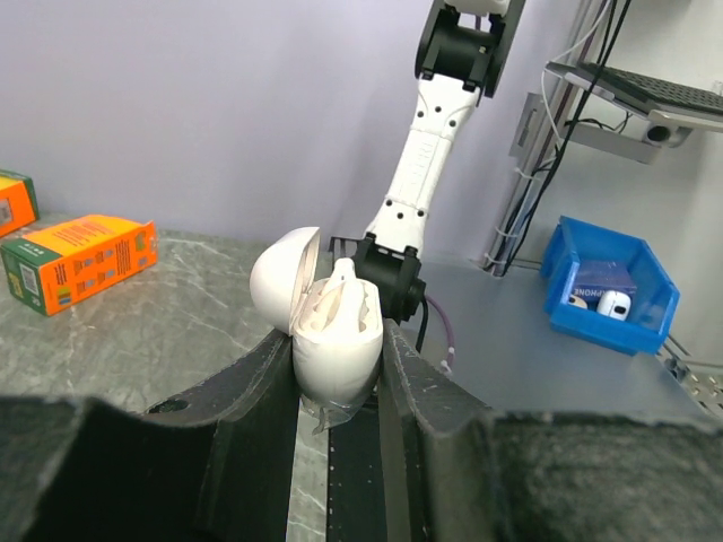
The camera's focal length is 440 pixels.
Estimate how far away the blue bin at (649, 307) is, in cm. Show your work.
True size ≈ 22.5 cm
Edge pixels: (542, 266), (675, 310)
Size in the image = √((675 - 542)² + (310 - 266)²) = 140 px
Depth = focal length · true size / size in the image = 440 · 22.5 / 140 = 70.7 cm
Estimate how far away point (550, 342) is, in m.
0.651
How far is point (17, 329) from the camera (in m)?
0.484
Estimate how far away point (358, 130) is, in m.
0.702
